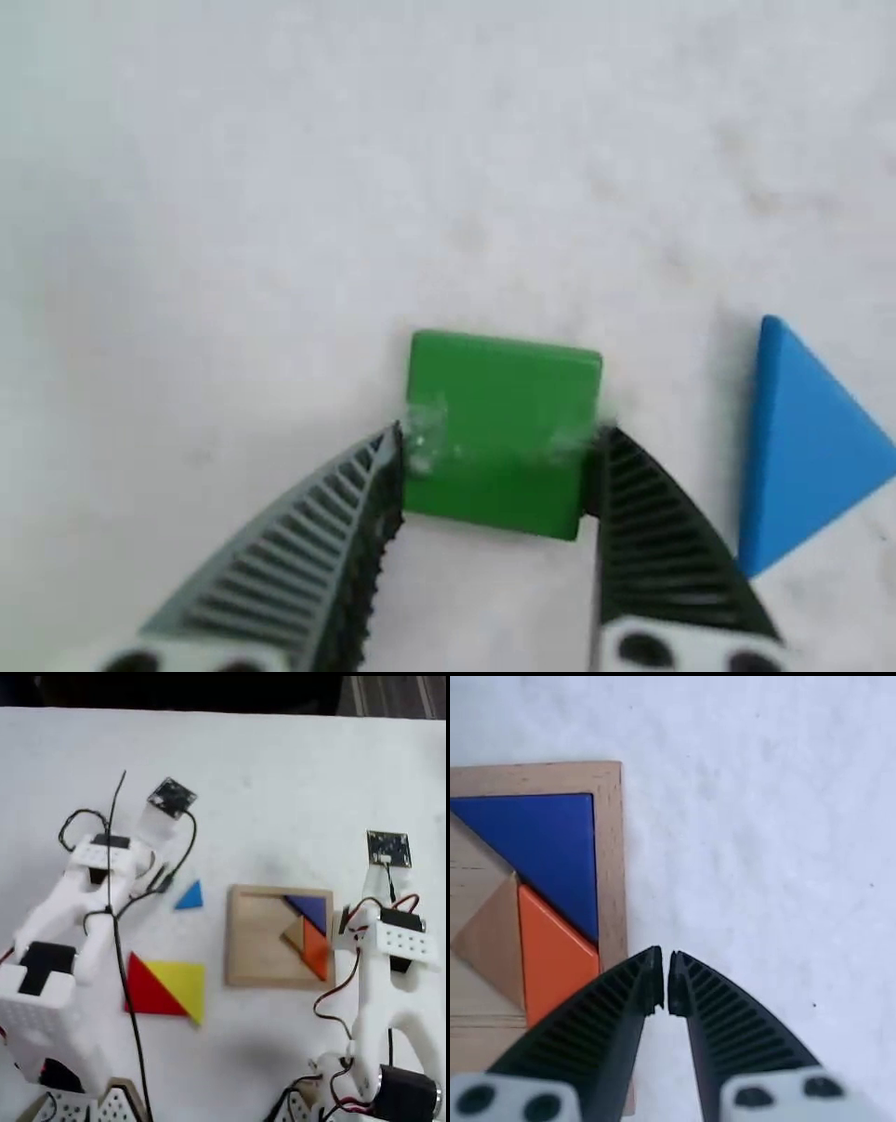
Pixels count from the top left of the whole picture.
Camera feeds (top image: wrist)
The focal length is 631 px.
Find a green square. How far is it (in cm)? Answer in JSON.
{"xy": [505, 415], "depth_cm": 11.3}
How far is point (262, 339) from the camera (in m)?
0.133
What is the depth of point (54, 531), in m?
0.145
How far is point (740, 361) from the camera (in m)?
0.118
